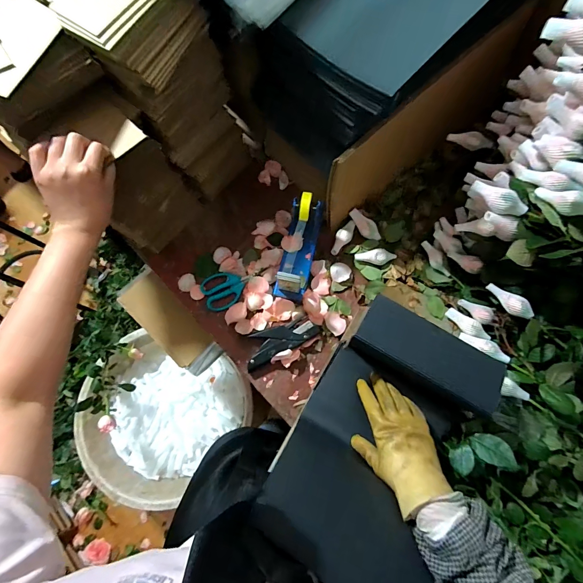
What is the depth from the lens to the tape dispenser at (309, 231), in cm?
62.3
